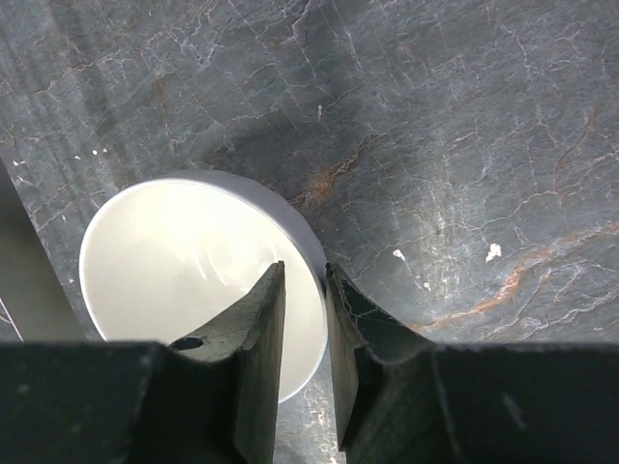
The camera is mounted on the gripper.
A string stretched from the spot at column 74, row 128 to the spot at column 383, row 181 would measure 179 mm.
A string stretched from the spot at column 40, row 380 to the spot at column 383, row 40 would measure 177 mm.
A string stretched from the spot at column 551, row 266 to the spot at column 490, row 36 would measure 115 mm.
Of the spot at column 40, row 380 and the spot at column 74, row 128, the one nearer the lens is the spot at column 40, row 380.
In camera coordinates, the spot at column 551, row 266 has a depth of 190 mm.
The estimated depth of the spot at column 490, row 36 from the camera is 159 mm.
